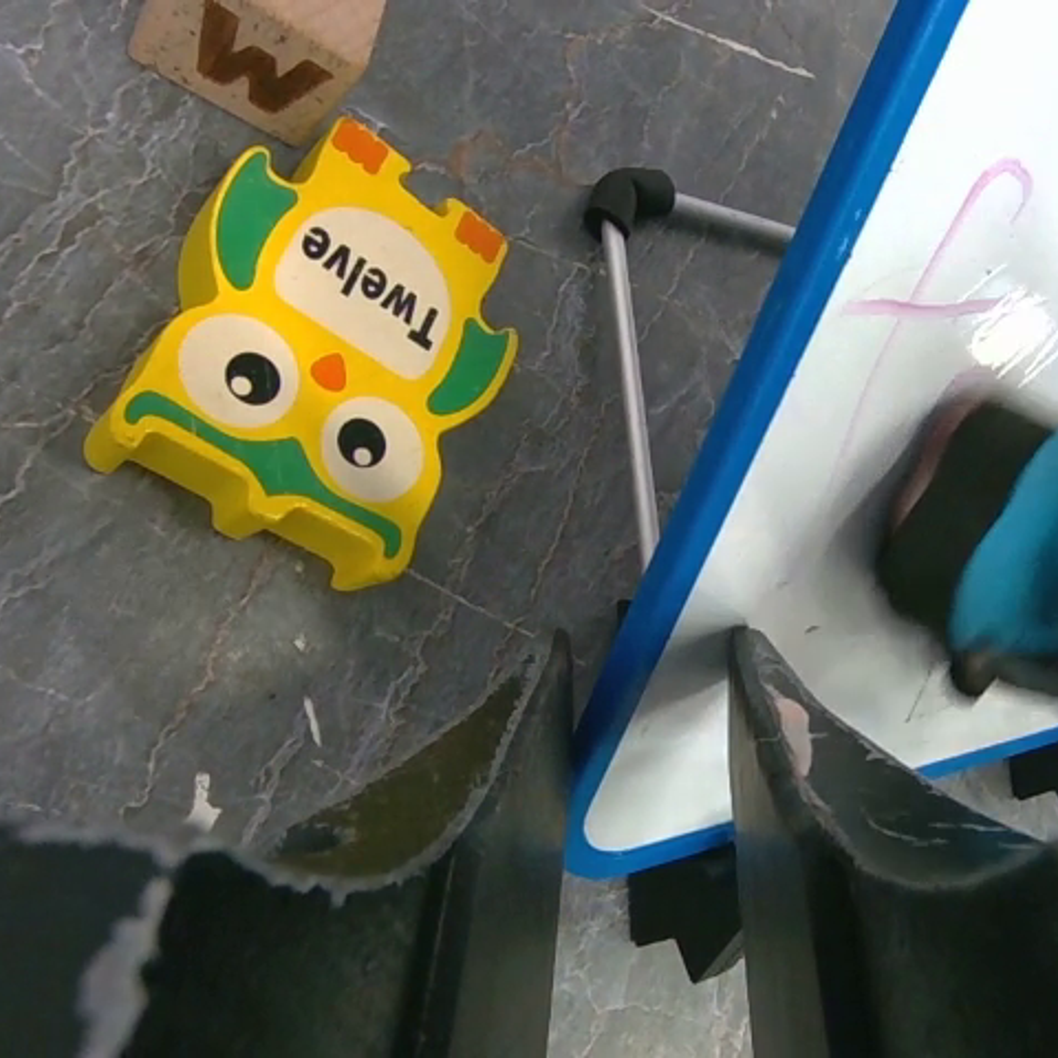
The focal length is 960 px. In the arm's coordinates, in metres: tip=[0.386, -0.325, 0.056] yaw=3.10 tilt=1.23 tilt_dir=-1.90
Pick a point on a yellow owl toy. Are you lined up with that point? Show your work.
Yellow owl toy: at (325, 358)
Spot straight below the gripper: (648, 650)
Gap right in the picture: about -0.046 m
Gap up in the picture: about 0.045 m
Picture right, in the arm's axes = (cos(yaw), sin(yaw)) = (cos(3.10), sin(3.10)) = (-0.999, 0.042)
Picture up, in the arm's axes = (-sin(yaw), cos(yaw)) = (-0.042, -0.999)
Move = gap right * picture right + gap up * picture up = -0.046 * (-0.999, 0.042) + 0.045 * (-0.042, -0.999) = (0.044, -0.047) m
New position = tip + move = (0.386, -0.325) + (0.044, -0.047) = (0.430, -0.372) m
Length of the move = sqrt(0.044^2 + (-0.047)^2) = 0.064 m
Lined up (within 0.02 m)? 0.064 >= 0.02, so no
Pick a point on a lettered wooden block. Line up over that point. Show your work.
Lettered wooden block: at (272, 56)
Spot straight below the gripper: (648, 650)
Gap right in the picture: about -0.061 m
Gap up in the picture: about 0.091 m
Picture right, in the arm's axes = (cos(yaw), sin(yaw)) = (cos(3.10), sin(3.10)) = (-0.999, 0.042)
Picture up, in the arm's axes = (-sin(yaw), cos(yaw)) = (-0.042, -0.999)
Move = gap right * picture right + gap up * picture up = -0.061 * (-0.999, 0.042) + 0.091 * (-0.042, -0.999) = (0.057, -0.093) m
New position = tip + move = (0.386, -0.325) + (0.057, -0.093) = (0.443, -0.418) m
Length of the move = sqrt(0.057^2 + (-0.093)^2) = 0.109 m
Lined up already (within 0.02 m)? 0.109 >= 0.02, so no
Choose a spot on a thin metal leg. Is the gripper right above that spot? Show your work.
Thin metal leg: at (609, 232)
Spot straight below the gripper: (648, 650)
Gap right in the picture: about 0.020 m (measured in the arm's xy plane; from this camera angle, the point appears left of the landing spot)
Gap up in the picture: about 0.100 m
Picture right, in the arm's axes = (cos(yaw), sin(yaw)) = (cos(3.10), sin(3.10)) = (-0.999, 0.042)
Picture up, in the arm's axes = (-sin(yaw), cos(yaw)) = (-0.042, -0.999)
Move = gap right * picture right + gap up * picture up = 0.020 * (-0.999, 0.042) + 0.100 * (-0.042, -0.999) = (-0.024, -0.099) m
New position = tip + move = (0.386, -0.325) + (-0.024, -0.099) = (0.362, -0.424) m
Length of the move = sqrt((-0.024)^2 + (-0.099)^2) = 0.102 m
Lined up (within 0.02 m)? 0.102 >= 0.02, so no
